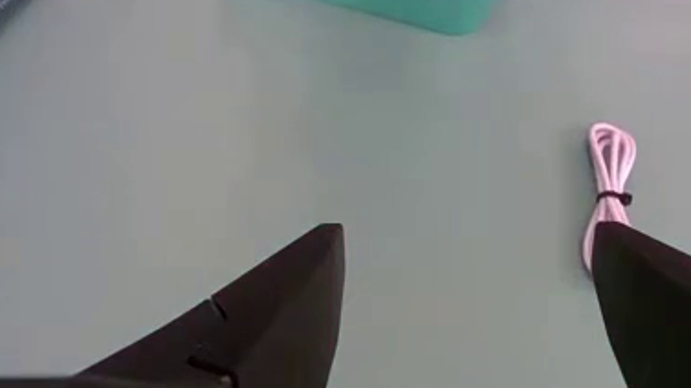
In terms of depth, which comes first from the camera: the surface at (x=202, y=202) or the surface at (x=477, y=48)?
The surface at (x=202, y=202).
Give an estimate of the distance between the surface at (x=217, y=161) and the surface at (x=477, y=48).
18.2 centimetres.
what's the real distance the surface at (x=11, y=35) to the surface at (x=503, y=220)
28.1 centimetres.
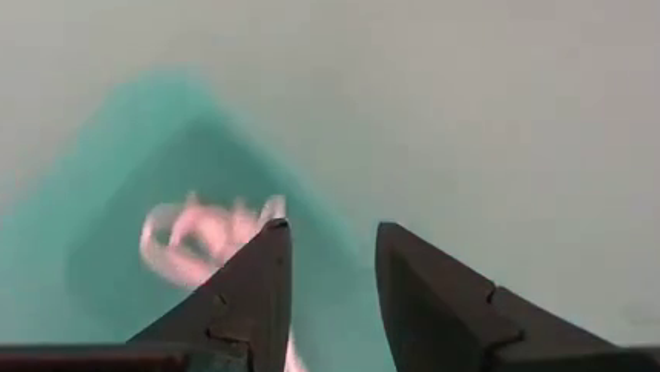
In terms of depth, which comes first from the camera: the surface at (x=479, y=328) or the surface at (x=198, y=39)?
The surface at (x=479, y=328).
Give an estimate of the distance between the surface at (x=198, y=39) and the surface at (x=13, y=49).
8.4 centimetres.
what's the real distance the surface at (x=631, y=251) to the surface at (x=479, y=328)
19.7 centimetres.
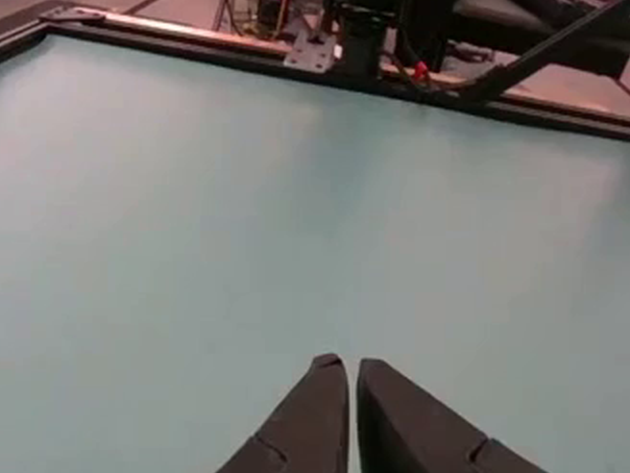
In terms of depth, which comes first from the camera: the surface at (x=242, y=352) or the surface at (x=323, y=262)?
The surface at (x=242, y=352).
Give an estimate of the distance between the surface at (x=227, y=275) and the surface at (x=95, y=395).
12.7 centimetres.
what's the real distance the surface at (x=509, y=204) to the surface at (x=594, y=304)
13.3 centimetres.
